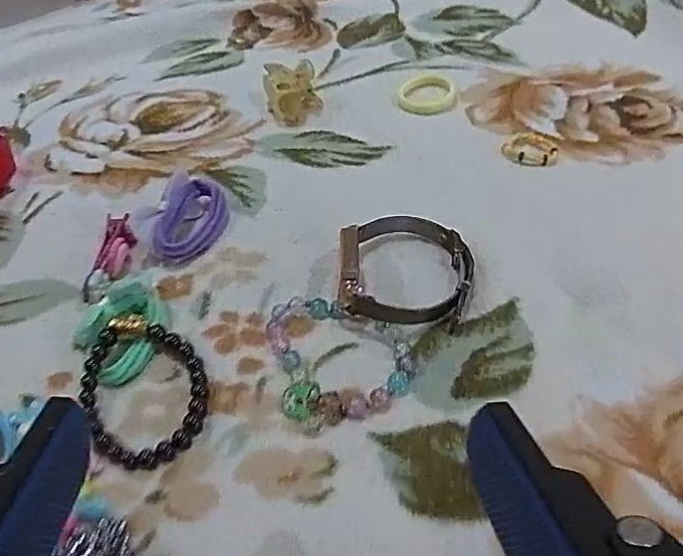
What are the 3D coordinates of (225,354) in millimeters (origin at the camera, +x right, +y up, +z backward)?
(-48, -32, -255)

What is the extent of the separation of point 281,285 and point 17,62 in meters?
0.358

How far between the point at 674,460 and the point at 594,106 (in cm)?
24.4

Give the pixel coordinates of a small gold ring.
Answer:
[529,152]

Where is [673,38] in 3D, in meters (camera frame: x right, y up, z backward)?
(0.280, 0.190, -0.431)

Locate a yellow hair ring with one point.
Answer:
(429, 97)

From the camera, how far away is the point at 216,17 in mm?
465

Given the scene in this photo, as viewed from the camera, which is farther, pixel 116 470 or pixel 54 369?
pixel 54 369

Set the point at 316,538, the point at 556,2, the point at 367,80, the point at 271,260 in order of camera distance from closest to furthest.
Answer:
the point at 316,538
the point at 271,260
the point at 367,80
the point at 556,2

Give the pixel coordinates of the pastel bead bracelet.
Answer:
(303, 398)

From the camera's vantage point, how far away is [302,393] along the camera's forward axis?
234 mm

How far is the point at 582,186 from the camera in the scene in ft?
1.010

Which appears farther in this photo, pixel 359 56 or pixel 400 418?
pixel 359 56

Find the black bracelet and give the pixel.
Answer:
(194, 380)

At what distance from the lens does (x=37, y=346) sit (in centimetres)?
26.4

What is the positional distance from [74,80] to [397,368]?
367 mm

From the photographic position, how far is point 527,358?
235 millimetres

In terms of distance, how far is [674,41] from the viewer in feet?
1.406

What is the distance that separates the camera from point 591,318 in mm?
247

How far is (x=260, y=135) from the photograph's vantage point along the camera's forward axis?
1.192 feet

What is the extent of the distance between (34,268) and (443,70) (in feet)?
0.946
